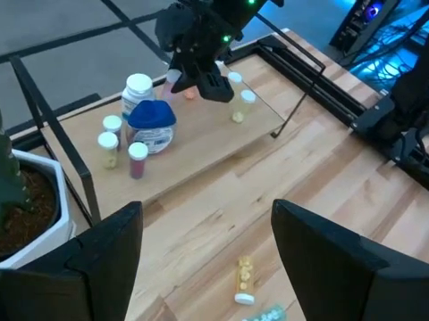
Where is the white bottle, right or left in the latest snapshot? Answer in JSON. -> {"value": "left"}
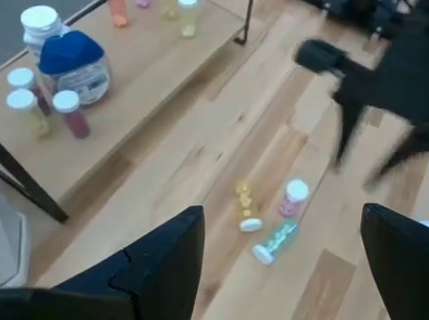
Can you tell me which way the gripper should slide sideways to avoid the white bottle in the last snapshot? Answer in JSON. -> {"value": "right"}
